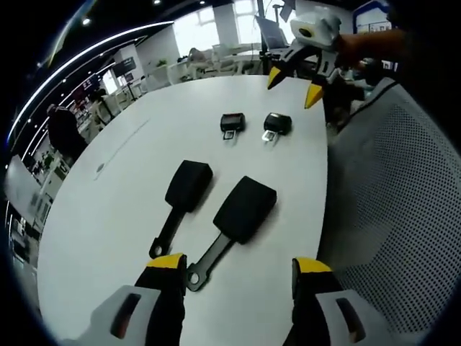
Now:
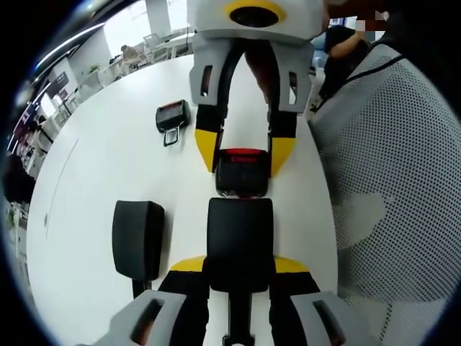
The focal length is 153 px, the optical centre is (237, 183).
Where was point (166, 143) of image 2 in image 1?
[224, 138]
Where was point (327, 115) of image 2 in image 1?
[343, 138]
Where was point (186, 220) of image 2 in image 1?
[225, 185]
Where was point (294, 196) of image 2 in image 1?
[302, 188]
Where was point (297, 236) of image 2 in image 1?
[296, 215]
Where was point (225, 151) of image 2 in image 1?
moved
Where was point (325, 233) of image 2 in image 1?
[319, 221]
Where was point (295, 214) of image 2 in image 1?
[299, 200]
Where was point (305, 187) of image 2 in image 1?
[312, 185]
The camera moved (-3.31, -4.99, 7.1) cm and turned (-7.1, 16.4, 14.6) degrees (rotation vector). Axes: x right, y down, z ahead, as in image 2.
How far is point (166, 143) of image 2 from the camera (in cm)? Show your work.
Match in image 1: (224, 138)
Lens distortion: too large to triangulate
Estimated depth ≈ 18.4 cm
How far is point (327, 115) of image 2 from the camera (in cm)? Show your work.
Match in image 1: (343, 138)
Lens distortion: too large to triangulate
Estimated depth ≈ 17.7 cm
